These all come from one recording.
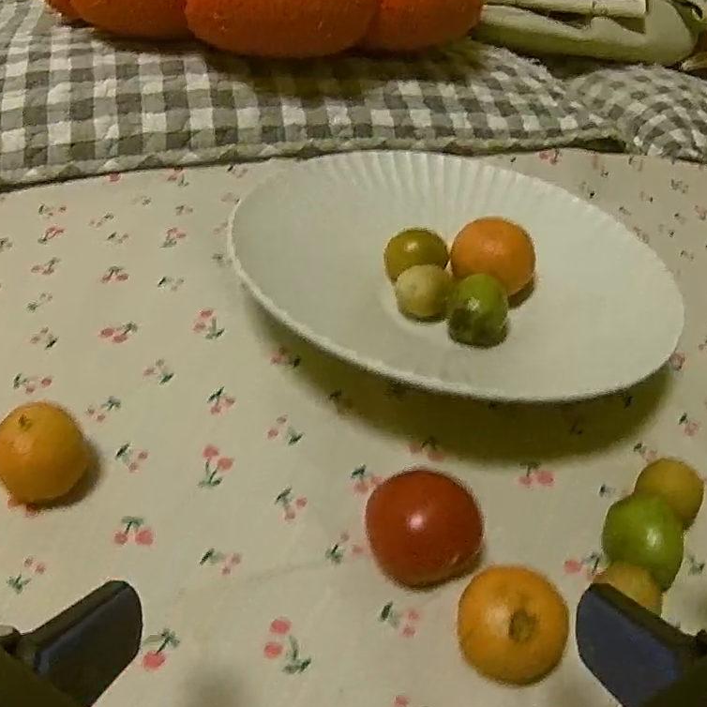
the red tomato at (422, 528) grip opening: 3.6 centimetres
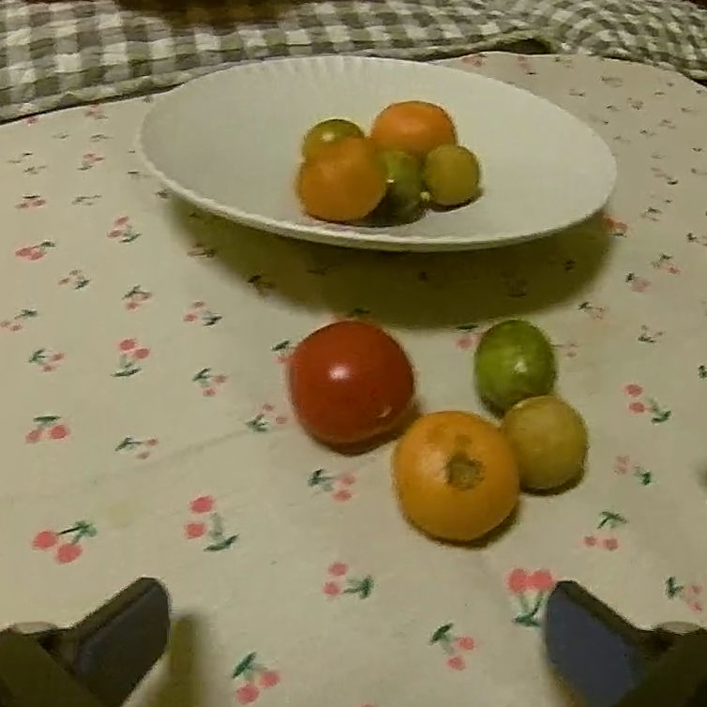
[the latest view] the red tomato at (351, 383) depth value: 19.3 centimetres
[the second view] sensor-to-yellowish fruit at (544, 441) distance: 18.9 centimetres
